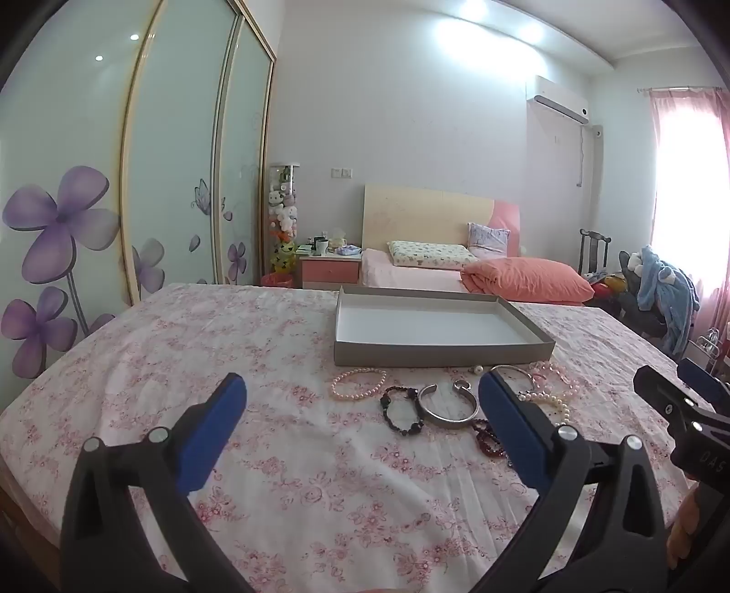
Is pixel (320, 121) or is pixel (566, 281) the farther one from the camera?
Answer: pixel (320, 121)
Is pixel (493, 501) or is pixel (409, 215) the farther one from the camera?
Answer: pixel (409, 215)
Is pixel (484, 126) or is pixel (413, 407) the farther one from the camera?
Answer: pixel (484, 126)
